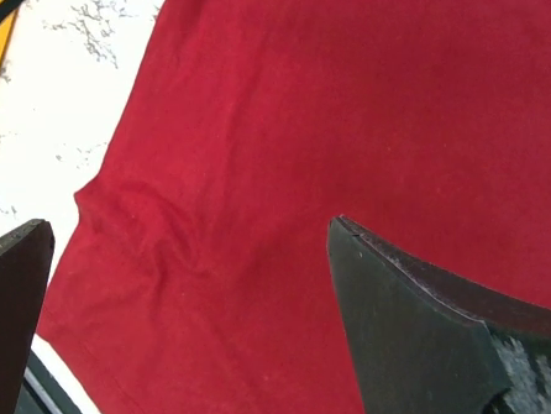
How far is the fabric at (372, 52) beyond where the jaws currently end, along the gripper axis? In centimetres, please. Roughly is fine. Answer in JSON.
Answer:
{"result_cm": 18}
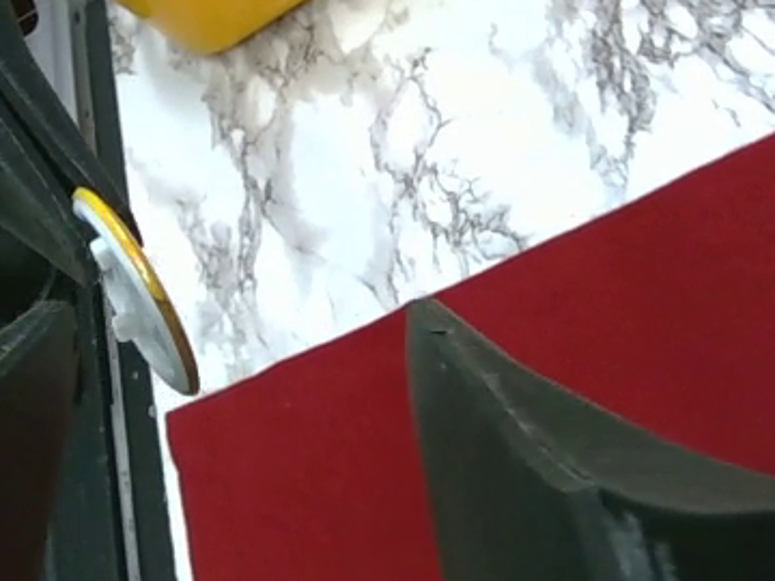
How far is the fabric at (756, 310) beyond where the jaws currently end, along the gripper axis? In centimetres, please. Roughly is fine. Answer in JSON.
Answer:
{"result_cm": 10}
